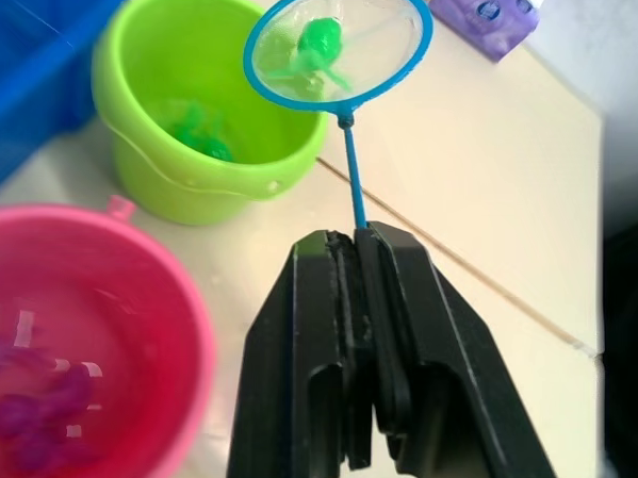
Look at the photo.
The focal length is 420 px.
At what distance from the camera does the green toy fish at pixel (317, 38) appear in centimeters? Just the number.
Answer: 17.9
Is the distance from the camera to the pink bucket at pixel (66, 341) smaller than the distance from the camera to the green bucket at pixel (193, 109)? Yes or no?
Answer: yes
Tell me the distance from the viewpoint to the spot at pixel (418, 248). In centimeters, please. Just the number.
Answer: 7.5
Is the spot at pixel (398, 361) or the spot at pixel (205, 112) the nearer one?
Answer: spot at pixel (398, 361)
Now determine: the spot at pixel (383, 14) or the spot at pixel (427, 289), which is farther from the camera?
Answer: spot at pixel (383, 14)
